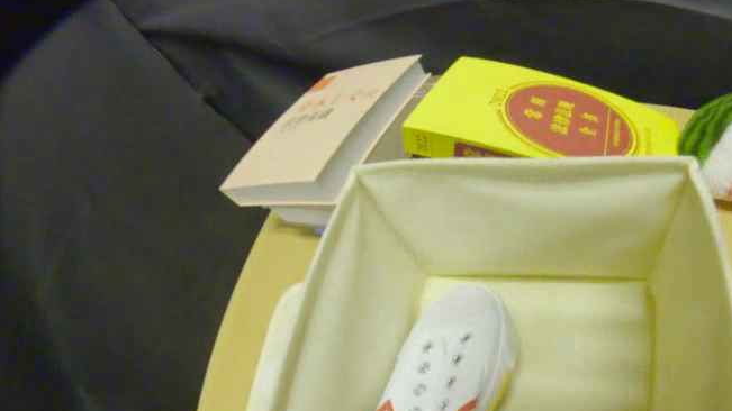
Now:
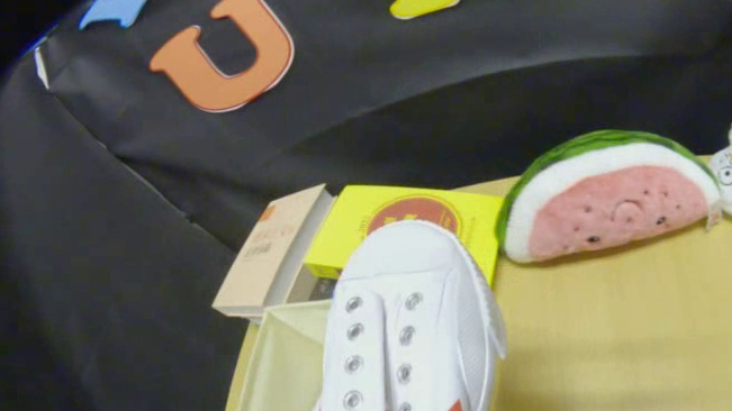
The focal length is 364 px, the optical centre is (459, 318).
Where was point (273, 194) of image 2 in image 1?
[331, 68]
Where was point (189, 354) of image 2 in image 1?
[175, 273]
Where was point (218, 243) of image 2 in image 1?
[236, 136]
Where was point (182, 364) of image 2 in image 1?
[165, 286]
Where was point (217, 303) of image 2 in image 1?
[231, 185]
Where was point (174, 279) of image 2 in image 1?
[172, 176]
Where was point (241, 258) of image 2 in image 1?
[277, 129]
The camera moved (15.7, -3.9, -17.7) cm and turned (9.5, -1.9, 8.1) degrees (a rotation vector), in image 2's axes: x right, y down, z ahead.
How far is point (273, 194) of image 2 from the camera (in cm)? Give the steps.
In image 1: (331, 68)
Lens distortion: too large to triangulate
Estimated depth ≈ 70.9 cm
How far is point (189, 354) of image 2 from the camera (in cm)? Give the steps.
In image 1: (175, 273)
Lens distortion: too large to triangulate
Estimated depth ≈ 78.2 cm
